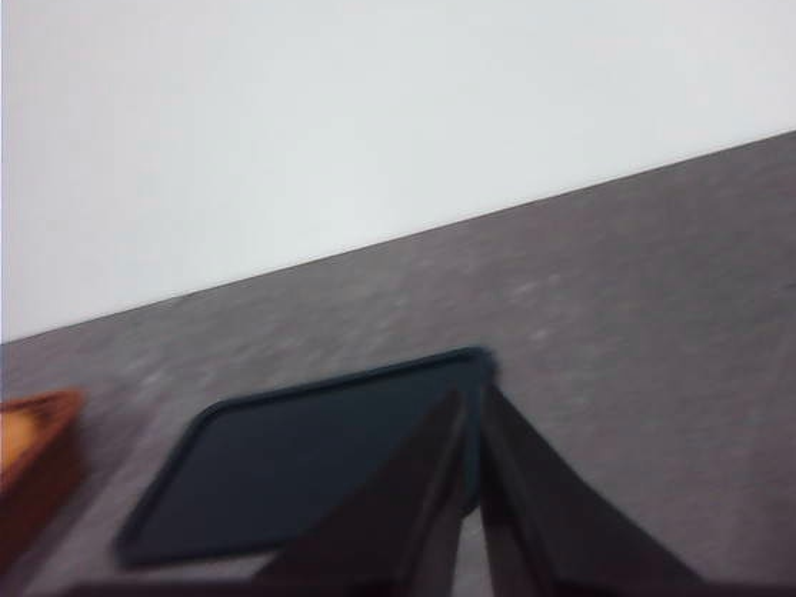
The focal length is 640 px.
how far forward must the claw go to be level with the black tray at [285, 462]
~27.5 cm

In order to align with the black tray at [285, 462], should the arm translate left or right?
left

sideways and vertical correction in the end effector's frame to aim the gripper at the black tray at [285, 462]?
left by 13.2 cm and down by 23.7 cm

